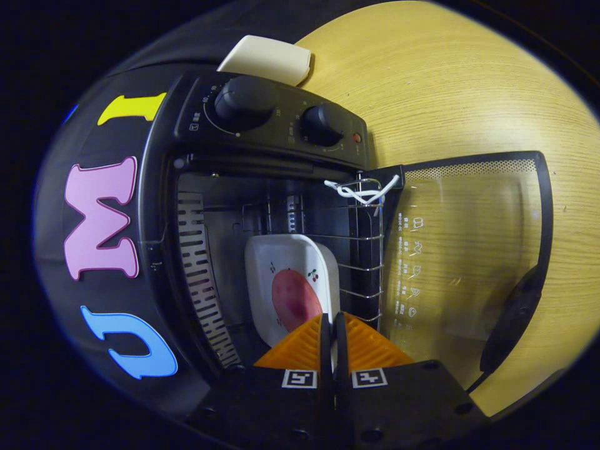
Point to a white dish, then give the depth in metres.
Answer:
(282,259), 0.198 metres

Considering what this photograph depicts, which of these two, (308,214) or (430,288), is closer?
(430,288)

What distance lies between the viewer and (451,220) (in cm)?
12.9

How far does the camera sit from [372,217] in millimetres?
151

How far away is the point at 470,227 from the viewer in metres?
0.115

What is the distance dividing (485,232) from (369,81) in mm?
225

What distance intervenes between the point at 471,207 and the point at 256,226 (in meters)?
0.263

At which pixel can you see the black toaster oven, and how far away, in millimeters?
(270, 124), 108 millimeters

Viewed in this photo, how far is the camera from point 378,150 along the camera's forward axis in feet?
0.597

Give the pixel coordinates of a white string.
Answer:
(360, 190)

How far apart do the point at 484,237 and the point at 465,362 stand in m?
0.149

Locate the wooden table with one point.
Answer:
(462, 94)

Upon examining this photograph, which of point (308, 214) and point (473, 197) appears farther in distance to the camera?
point (308, 214)

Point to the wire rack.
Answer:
[360,250]

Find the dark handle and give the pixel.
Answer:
(511, 325)

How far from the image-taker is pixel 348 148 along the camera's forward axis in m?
0.145

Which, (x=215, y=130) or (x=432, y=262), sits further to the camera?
(x=432, y=262)

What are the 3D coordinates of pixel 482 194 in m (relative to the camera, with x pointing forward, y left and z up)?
(0.105, -0.132, 0.029)

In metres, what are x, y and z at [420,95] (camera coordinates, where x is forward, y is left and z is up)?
(0.132, -0.106, 0.147)

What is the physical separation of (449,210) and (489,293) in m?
0.087

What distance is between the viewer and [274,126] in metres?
0.109

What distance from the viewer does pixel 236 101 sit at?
0.080 m

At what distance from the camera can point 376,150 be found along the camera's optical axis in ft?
0.602
